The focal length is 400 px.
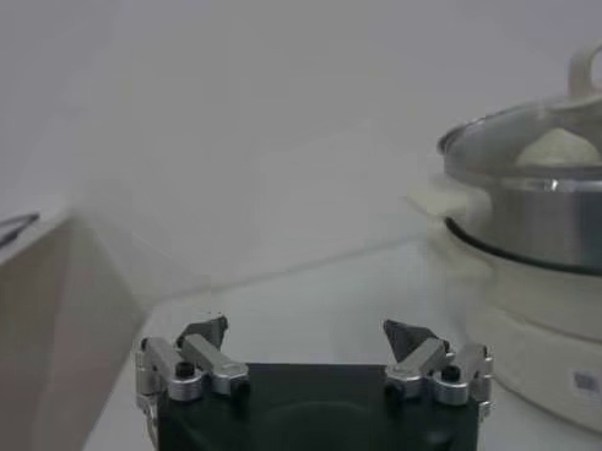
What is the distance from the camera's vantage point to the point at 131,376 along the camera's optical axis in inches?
20.06

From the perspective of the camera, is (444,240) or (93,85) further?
(93,85)

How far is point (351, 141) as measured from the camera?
630mm

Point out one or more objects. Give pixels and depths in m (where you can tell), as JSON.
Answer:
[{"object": "cover", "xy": [486, 134], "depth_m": 0.400}, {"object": "steamer", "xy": [584, 232], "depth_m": 0.255}, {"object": "baozi", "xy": [558, 147]}]

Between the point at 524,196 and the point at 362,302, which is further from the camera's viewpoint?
the point at 362,302

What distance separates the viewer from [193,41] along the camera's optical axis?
22.06 inches

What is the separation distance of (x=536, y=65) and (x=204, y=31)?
0.503 m

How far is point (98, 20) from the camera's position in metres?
0.540

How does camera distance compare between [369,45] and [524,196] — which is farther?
[369,45]

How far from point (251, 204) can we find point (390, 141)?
0.240 m

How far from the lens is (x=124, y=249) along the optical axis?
656 millimetres

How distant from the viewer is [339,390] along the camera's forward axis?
0.493 ft

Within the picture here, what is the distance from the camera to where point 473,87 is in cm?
62.7

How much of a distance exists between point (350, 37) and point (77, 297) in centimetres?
60.5

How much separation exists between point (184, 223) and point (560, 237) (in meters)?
0.527

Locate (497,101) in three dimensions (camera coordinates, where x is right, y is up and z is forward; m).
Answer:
(0.308, 0.195, 0.638)

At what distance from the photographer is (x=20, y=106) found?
569 mm

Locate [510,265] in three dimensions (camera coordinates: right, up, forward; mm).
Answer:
(155, -30, 301)
